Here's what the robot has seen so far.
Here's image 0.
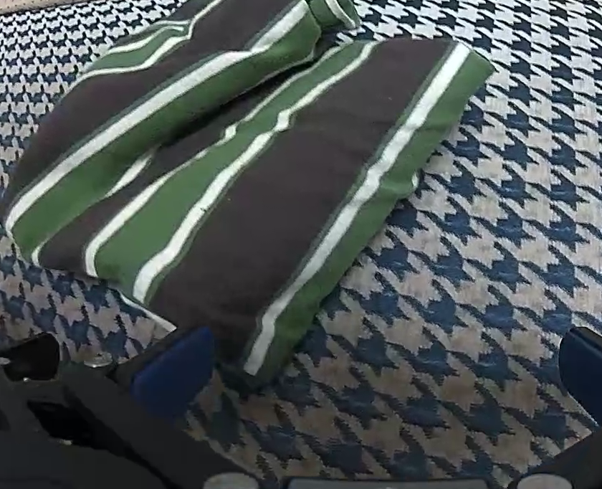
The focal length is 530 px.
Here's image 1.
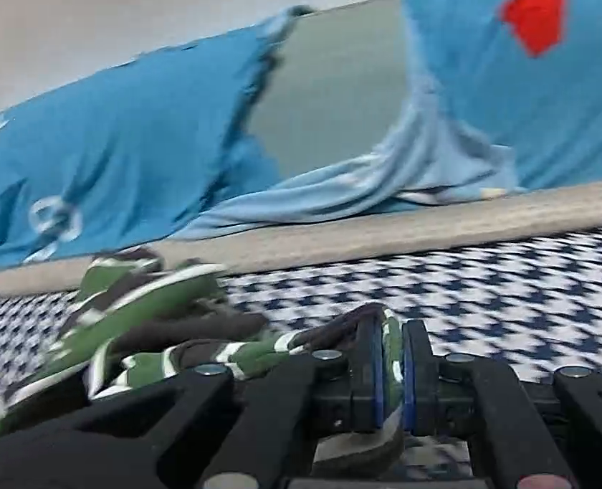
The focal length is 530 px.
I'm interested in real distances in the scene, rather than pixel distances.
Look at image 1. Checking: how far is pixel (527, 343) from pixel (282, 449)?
It comes to 0.235 meters.
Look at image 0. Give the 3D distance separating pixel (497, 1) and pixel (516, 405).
About 0.270 meters, straight-line.
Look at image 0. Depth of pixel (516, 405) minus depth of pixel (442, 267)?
Something like -0.041 meters.
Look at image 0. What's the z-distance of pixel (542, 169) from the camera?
About 0.238 meters from the camera.
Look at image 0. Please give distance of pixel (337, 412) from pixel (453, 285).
They're about 0.072 meters apart.
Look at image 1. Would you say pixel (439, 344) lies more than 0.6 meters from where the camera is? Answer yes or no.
No
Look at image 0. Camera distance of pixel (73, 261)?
0.224 meters or so.
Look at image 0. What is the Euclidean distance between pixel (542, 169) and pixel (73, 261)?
My estimate is 0.223 meters.
